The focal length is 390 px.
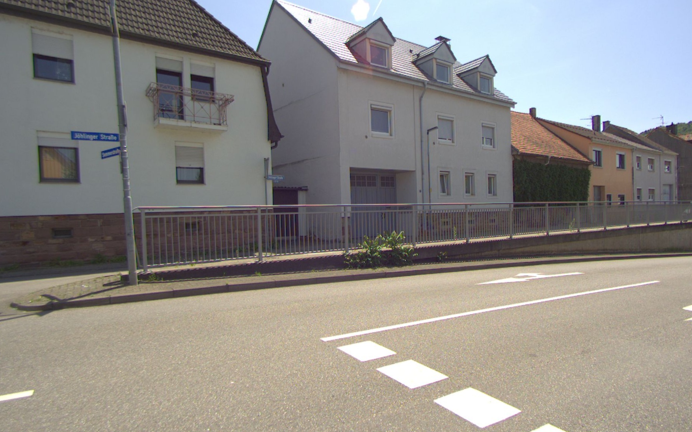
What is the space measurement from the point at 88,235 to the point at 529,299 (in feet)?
39.9

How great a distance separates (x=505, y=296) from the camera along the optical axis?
24.7ft

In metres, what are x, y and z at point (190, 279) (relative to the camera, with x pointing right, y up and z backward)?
(-3.11, -1.21, -7.74)

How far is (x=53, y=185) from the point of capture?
11.2 m

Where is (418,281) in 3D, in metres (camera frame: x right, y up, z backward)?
(1.67, -1.45, -8.90)

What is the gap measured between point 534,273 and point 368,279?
4.94 meters

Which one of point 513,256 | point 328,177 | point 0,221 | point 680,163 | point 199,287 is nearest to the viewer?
point 199,287

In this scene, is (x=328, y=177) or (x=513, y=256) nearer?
(x=513, y=256)

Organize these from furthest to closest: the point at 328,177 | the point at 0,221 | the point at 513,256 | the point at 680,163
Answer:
1. the point at 680,163
2. the point at 328,177
3. the point at 513,256
4. the point at 0,221

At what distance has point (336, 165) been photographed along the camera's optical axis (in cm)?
1733

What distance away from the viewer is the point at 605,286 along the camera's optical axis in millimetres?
8790

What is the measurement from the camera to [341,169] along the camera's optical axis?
17.4 metres

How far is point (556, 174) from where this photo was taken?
28414 millimetres

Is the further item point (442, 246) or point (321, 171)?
point (321, 171)

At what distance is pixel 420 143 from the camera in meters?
20.4

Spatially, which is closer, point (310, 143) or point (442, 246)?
point (442, 246)

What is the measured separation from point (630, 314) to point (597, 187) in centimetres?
3292

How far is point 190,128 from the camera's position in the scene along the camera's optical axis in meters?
13.5

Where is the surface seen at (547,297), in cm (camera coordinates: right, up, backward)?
(383, -149, -741)

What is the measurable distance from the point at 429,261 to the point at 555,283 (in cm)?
347

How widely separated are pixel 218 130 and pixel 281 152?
6767 millimetres

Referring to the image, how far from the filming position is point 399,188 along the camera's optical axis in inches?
831

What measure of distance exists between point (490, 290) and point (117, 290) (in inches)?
281
